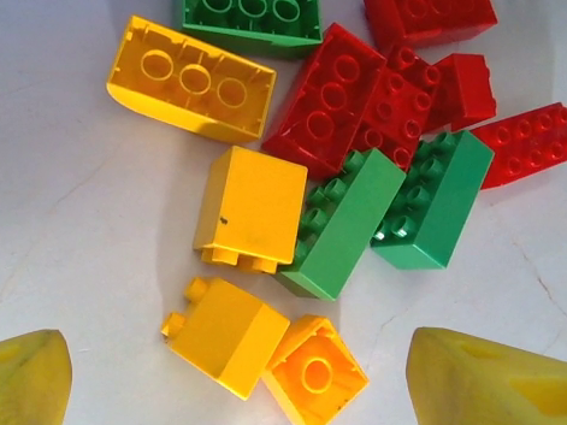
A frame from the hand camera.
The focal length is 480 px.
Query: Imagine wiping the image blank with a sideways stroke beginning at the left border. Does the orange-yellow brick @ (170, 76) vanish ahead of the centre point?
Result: Yes.
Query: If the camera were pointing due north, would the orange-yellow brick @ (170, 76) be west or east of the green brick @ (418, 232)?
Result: West.
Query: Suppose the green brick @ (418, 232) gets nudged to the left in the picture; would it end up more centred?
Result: Yes.
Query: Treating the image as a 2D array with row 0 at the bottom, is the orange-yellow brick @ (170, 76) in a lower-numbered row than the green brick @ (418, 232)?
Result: No.
